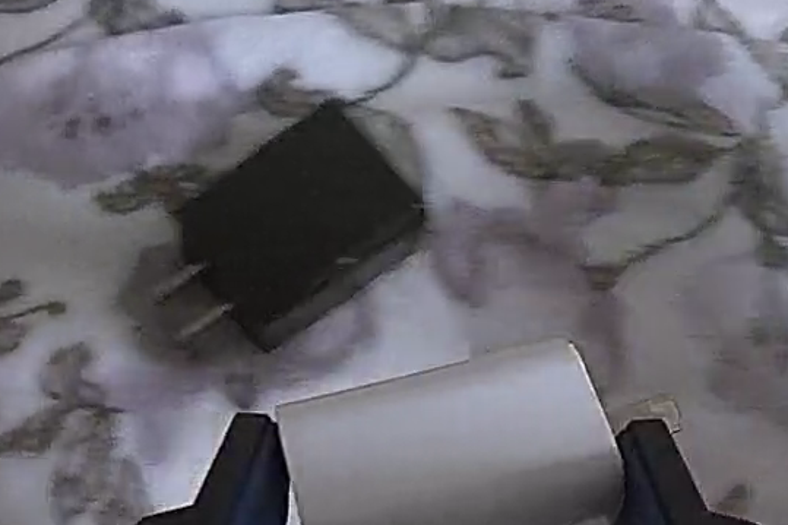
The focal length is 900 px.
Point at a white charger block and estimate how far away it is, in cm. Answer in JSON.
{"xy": [459, 481], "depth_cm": 10.3}
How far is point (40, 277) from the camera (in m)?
0.214
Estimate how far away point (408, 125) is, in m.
0.258
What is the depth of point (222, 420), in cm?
20.8
